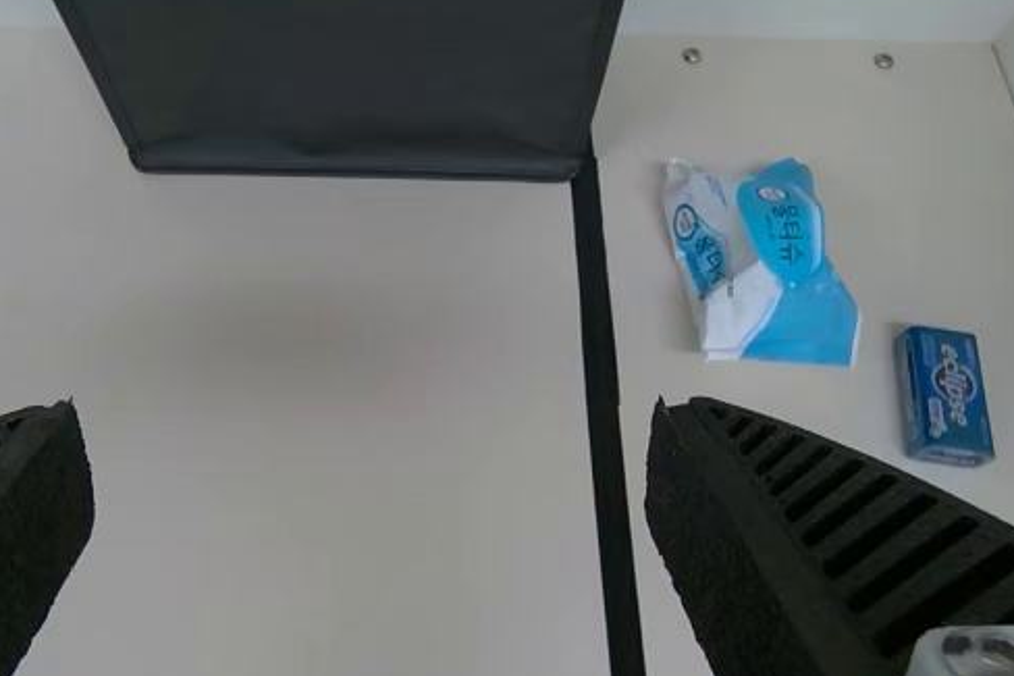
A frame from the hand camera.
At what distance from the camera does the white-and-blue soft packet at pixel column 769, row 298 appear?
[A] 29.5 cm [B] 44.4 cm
B
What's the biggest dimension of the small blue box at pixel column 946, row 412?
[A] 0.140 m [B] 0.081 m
B
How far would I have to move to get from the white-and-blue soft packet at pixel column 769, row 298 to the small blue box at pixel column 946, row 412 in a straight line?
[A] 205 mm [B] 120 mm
B
